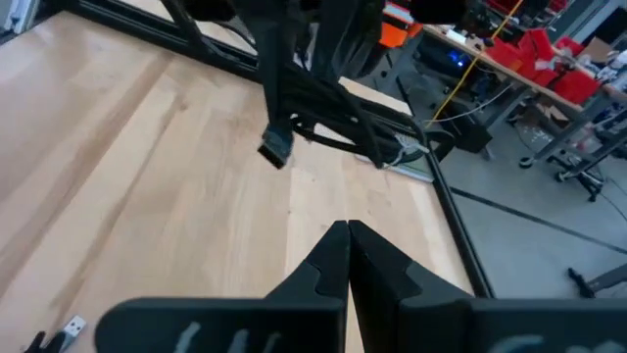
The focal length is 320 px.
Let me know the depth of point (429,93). 3.396 m
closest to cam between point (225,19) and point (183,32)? point (225,19)
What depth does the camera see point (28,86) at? 0.390 m
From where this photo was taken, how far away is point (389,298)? 0.061 m
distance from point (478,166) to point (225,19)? 2.890 m
